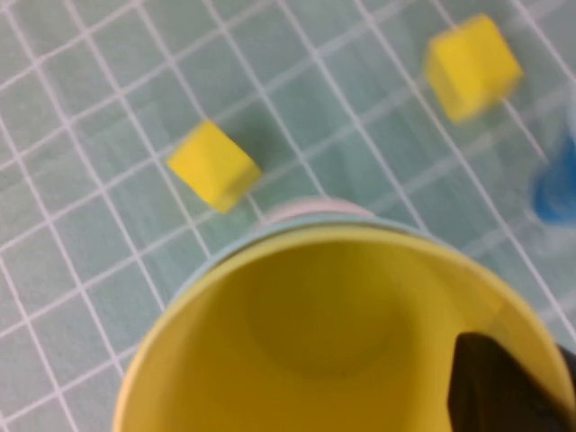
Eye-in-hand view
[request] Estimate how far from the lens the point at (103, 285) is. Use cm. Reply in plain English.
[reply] The estimated depth of the point at (103, 285) from the camera is 34.6cm.
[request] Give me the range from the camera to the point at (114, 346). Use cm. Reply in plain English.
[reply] The point at (114, 346) lies at roughly 33.9cm from the camera.
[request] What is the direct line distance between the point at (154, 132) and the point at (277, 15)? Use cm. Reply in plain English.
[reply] A straight line from the point at (154, 132) to the point at (277, 15) would be 11.1cm long.
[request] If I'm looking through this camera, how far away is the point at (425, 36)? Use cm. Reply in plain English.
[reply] The estimated depth of the point at (425, 36) from the camera is 34.7cm.
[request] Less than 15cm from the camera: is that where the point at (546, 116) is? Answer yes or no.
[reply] No.
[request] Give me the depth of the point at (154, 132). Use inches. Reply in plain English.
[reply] From the lens, the point at (154, 132) is about 14.0in away.
